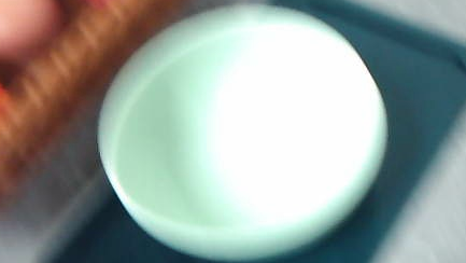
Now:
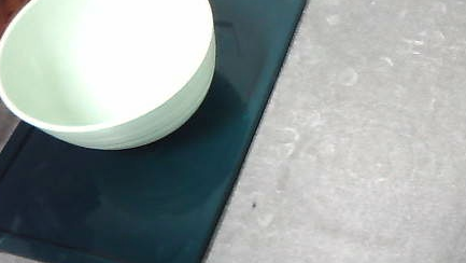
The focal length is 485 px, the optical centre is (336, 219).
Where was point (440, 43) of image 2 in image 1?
out of view
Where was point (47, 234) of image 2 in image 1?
out of view
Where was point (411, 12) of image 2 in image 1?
out of view
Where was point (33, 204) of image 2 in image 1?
out of view
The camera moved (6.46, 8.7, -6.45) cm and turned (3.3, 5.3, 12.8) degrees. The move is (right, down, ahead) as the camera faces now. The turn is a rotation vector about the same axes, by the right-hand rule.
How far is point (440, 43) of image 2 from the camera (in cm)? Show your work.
Same point in image 1: out of view, so can't triangulate
Depth by eye ≈ 35.8 cm
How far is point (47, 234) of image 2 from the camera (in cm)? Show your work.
Same point in image 1: out of view, so can't triangulate
Depth by eye ≈ 31.2 cm
